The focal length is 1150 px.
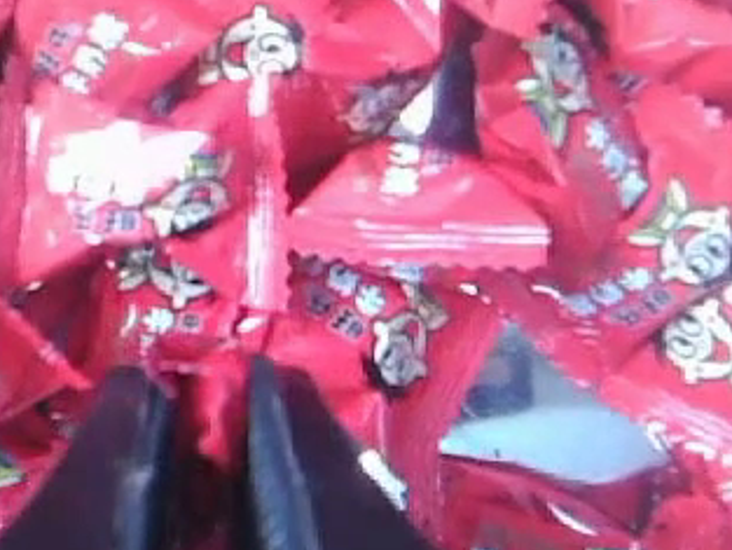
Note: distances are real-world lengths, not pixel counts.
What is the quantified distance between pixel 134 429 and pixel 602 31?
93 millimetres

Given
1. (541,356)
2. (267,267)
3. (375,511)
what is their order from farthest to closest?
(541,356), (267,267), (375,511)

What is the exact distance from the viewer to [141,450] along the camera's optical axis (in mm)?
97

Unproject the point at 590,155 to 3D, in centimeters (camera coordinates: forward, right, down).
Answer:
(14.6, 2.7, -1.5)

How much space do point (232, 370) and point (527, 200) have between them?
0.053 m

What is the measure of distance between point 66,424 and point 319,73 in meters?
0.061

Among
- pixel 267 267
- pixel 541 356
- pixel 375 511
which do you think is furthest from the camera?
pixel 541 356

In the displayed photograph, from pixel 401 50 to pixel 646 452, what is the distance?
0.258 feet

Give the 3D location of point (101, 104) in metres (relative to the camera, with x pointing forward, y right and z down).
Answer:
(0.147, -0.035, -0.022)

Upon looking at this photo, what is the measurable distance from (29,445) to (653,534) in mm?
90

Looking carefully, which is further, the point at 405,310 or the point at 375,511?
the point at 405,310

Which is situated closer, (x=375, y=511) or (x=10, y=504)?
(x=375, y=511)

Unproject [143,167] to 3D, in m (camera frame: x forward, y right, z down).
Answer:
(0.143, -0.028, -0.013)

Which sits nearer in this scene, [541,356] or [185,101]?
[185,101]

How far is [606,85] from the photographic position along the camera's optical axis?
6.11 inches

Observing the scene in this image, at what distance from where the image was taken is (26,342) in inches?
5.78

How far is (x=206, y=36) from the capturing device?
0.485 ft

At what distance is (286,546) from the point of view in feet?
0.283

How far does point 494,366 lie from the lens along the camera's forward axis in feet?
0.603

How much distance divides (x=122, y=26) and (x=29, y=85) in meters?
0.015

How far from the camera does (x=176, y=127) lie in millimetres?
145

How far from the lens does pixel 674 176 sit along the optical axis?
0.533 ft

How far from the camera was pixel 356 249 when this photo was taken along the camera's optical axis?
0.150 meters
